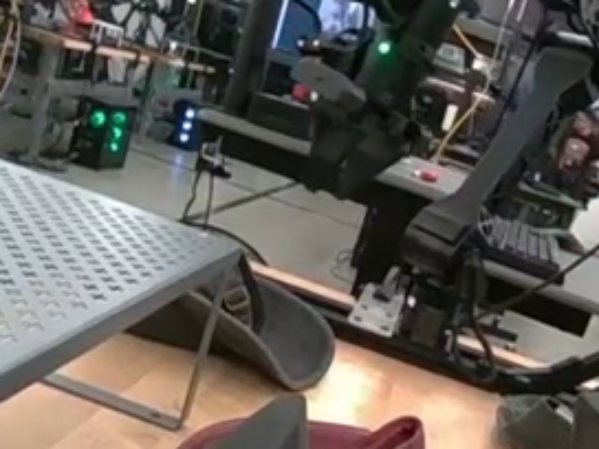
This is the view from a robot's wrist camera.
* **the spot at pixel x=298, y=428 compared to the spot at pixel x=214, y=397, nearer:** the spot at pixel x=298, y=428
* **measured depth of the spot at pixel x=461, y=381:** 73 centimeters
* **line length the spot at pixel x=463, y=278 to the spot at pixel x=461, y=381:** 11 centimeters
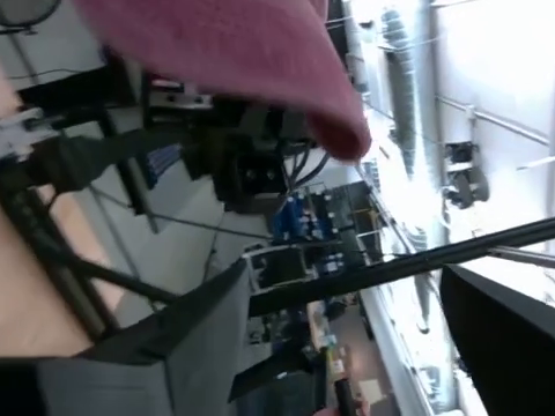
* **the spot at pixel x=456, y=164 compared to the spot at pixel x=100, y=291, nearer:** the spot at pixel x=100, y=291
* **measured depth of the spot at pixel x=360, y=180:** 591 centimeters
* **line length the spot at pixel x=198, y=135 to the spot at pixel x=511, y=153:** 362 centimeters
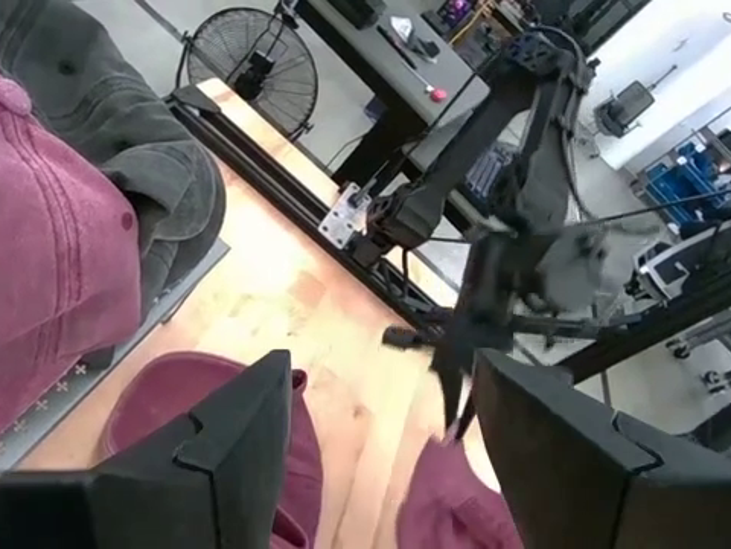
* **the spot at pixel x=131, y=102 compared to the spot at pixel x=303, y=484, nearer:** the spot at pixel x=131, y=102
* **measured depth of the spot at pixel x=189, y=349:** 52 centimeters
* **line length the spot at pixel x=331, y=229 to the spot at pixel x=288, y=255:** 10 centimeters
